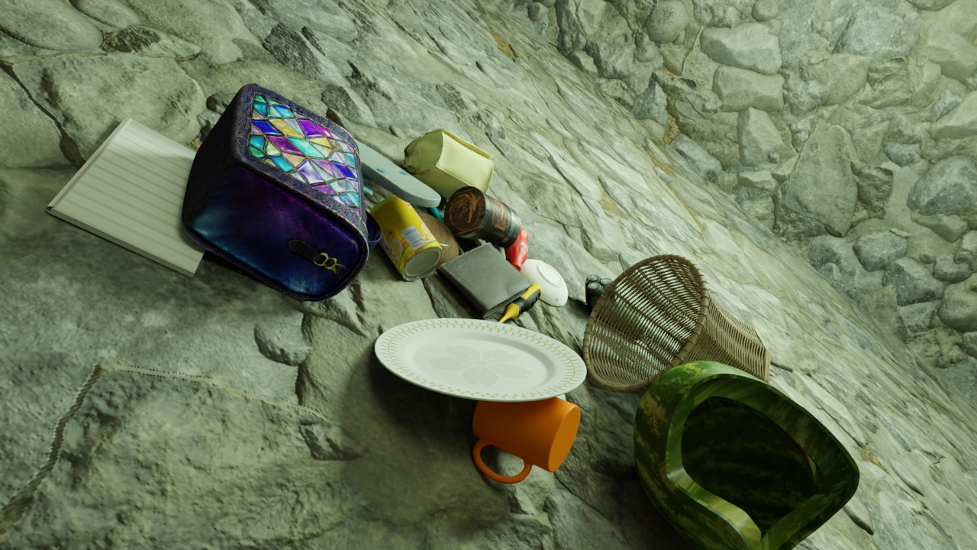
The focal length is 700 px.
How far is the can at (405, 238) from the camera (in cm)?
95.9
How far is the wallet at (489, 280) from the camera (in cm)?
102.7
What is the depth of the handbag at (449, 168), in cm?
114.3
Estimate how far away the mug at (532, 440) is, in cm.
77.6
